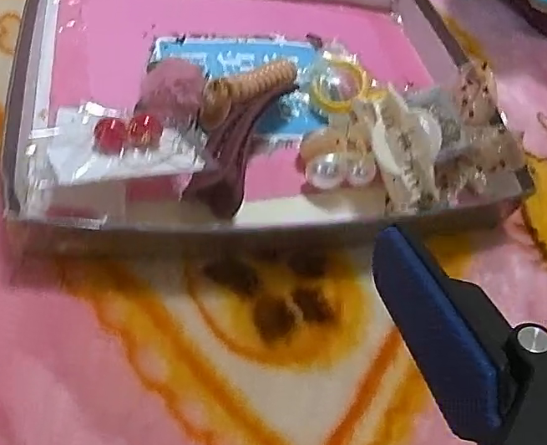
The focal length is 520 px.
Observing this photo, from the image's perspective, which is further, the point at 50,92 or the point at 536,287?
the point at 536,287

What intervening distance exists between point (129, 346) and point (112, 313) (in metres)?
0.018

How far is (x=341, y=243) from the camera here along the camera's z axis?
0.270 m

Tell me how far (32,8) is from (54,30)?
3.3 centimetres

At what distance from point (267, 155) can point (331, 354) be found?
12.1cm

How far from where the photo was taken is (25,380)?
0.636 feet

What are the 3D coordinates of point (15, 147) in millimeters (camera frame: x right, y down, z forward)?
(-123, -32, 222)

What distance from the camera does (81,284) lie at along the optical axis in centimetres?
22.7

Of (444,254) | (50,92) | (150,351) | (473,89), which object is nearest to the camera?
(150,351)

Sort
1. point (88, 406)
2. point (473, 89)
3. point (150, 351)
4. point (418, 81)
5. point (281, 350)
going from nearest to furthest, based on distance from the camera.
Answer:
point (88, 406)
point (150, 351)
point (281, 350)
point (473, 89)
point (418, 81)

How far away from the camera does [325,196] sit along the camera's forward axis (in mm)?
297

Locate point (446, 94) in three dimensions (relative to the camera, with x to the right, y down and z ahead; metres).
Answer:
(0.112, -0.074, 0.307)

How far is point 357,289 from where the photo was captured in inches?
10.64

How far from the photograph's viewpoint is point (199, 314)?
0.787 feet

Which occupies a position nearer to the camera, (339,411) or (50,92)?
(339,411)

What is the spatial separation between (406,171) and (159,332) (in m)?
0.154

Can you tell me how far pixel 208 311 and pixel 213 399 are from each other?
0.043 metres

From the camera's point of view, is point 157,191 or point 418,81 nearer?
point 157,191

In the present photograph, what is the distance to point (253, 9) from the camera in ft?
1.208

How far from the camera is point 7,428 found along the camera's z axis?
0.590 feet

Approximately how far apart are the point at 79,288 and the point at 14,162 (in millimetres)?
67

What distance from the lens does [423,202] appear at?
0.291 m

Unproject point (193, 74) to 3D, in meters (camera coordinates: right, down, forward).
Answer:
(-0.043, -0.080, 0.268)
